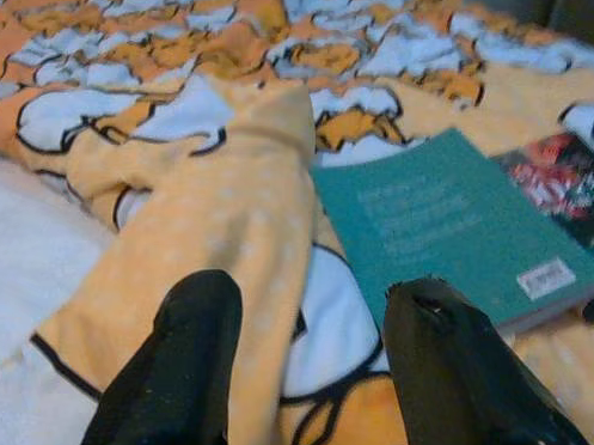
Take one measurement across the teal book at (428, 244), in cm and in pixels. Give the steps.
True size ≈ 13.5 cm
Edges: (357, 277), (528, 200)
Apparent size = sqrt((528 - 357)^2 + (277 - 200)^2) = 188 px
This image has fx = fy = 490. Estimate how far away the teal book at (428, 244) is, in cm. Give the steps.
Distance from the camera = focal length * true size / apparent size = 490 * 13.5 / 188 = 35.2 cm
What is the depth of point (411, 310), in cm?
9.2
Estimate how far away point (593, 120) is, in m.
0.480
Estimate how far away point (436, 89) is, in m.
0.564
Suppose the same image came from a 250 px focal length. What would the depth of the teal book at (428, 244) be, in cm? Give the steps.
Distance from the camera = focal length * true size / apparent size = 250 * 13.5 / 188 = 18.0 cm
